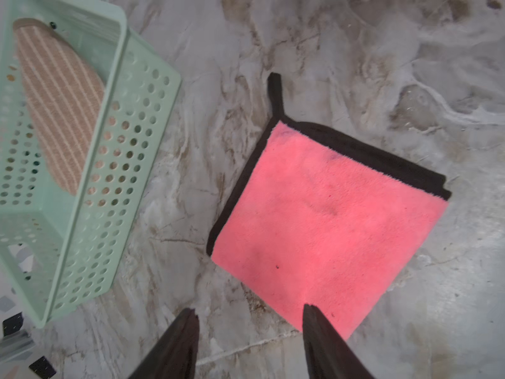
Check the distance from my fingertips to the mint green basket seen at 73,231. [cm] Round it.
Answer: 23cm
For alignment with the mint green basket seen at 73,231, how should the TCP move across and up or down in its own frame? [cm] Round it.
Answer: left 19cm, down 4cm
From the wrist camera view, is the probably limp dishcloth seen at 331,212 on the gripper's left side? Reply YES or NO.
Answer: NO
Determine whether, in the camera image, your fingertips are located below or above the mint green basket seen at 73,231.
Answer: below
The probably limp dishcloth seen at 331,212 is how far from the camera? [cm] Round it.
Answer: 18cm
